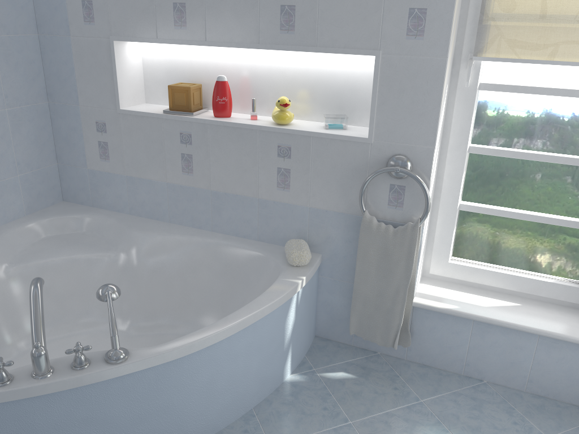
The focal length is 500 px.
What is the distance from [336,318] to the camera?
2.38 metres

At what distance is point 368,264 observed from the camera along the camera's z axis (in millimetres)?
2142

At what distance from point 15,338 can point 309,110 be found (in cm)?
167

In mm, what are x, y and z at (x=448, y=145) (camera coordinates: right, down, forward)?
(670, -302, 2118)

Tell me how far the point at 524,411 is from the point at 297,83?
5.51ft

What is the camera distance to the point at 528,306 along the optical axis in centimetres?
214

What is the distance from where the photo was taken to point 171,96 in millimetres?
2358

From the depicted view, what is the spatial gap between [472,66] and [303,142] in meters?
0.73

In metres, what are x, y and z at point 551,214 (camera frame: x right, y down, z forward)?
(1.07, -0.01, 2.05)

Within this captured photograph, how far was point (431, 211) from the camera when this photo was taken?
7.36 ft

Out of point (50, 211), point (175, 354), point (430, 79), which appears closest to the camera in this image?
point (175, 354)

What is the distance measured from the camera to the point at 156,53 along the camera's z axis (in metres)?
2.50

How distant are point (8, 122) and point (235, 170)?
115 centimetres

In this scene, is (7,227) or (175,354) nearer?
(175,354)

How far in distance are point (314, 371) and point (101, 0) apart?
1937 mm

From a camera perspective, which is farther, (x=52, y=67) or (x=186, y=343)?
(x=52, y=67)

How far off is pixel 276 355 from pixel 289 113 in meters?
1.03

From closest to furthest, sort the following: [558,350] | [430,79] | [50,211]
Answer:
[430,79]
[558,350]
[50,211]

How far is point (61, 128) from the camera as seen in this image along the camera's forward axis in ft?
8.70

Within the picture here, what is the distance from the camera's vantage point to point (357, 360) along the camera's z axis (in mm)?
2298

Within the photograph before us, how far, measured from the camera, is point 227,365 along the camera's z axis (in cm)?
181

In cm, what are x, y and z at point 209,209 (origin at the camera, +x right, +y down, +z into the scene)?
(-39, -4, 245)

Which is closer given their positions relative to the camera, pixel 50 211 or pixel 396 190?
pixel 396 190
